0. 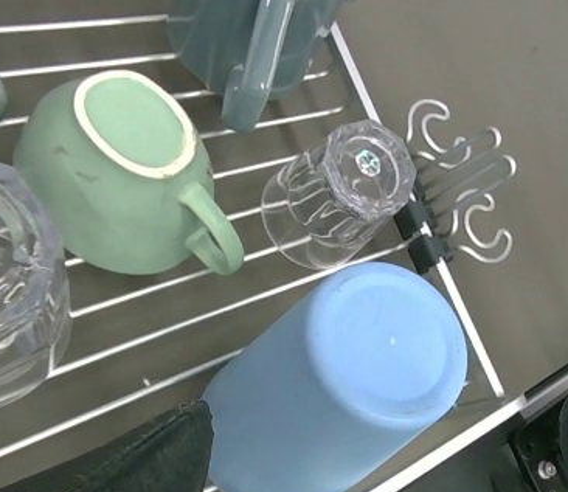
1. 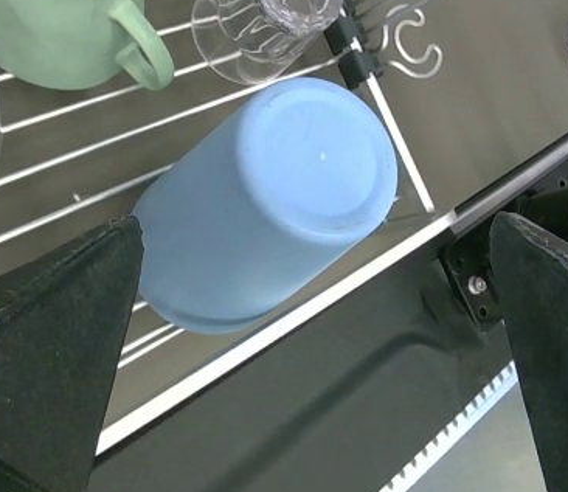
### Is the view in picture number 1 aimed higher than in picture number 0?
no

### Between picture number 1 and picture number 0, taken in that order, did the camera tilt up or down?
up

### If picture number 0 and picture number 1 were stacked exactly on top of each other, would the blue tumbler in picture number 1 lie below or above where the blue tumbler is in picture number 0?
above

